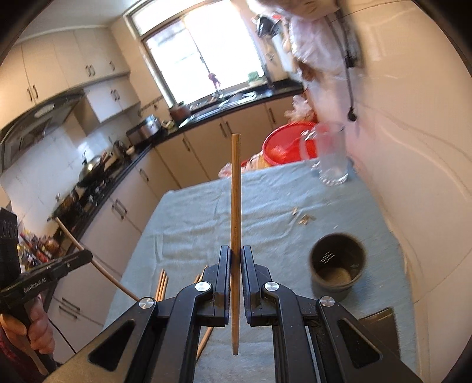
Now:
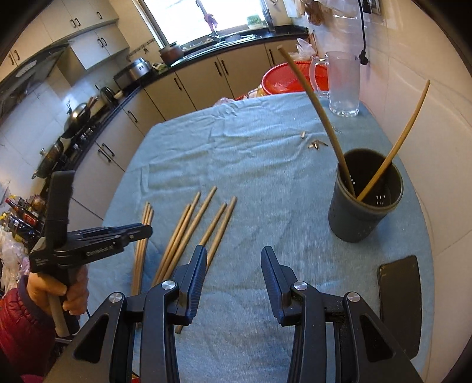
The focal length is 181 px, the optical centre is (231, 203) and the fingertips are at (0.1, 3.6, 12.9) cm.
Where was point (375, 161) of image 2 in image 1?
[344, 242]
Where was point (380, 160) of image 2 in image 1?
[348, 240]
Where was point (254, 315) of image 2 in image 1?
[249, 362]
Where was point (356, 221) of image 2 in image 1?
[330, 293]
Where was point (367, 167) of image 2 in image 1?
[337, 248]
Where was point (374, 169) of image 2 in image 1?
[343, 249]
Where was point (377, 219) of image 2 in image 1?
[349, 288]
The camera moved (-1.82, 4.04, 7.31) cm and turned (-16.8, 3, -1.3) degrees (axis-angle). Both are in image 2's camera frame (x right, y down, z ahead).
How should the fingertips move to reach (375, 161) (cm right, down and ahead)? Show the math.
Match in image 1: (344, 242)
Lens distortion: too large to triangulate
Estimated depth ~ 15.7 cm
Right of the camera ~ 16.7 cm
Down from the camera ~ -5.0 cm
From the fingertips = (right, down, depth) - fingertips = (16.7, -5.0, 15.7) - (0.1, 3.6, 12.9) = (16.6, -8.6, 2.8) cm
Between the fingers? no
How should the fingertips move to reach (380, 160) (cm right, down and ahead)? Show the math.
Match in image 1: (348, 240)
Lens distortion: too large to triangulate
Estimated depth ~ 15.1 cm
Right of the camera ~ 17.1 cm
Down from the camera ~ -5.0 cm
From the fingertips = (right, down, depth) - fingertips = (17.1, -5.0, 15.1) - (0.1, 3.6, 12.9) = (17.0, -8.6, 2.2) cm
Between the fingers? no
